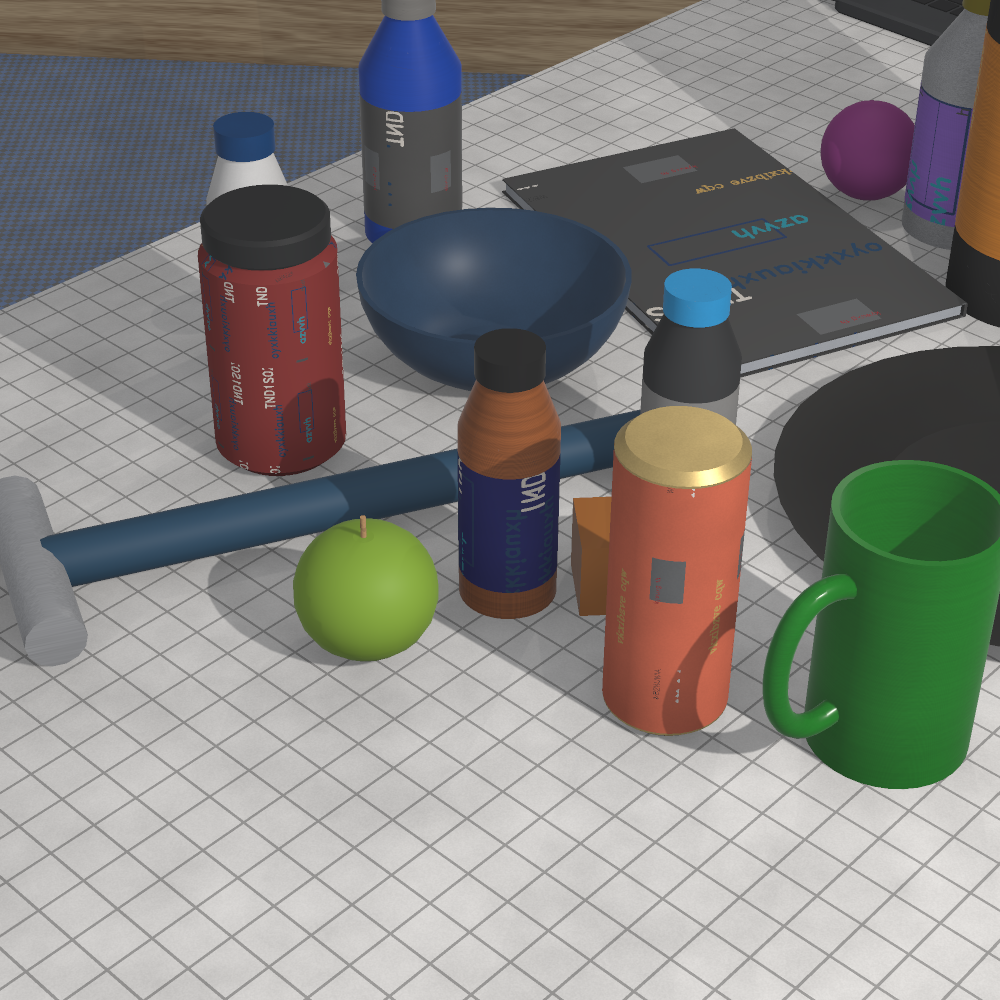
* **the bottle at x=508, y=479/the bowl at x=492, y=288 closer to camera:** the bottle
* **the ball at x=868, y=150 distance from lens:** 116.2 cm
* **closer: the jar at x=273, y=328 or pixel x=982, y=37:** the jar at x=273, y=328
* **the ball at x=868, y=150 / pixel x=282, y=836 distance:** 60.0 cm
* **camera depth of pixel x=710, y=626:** 78.0 cm
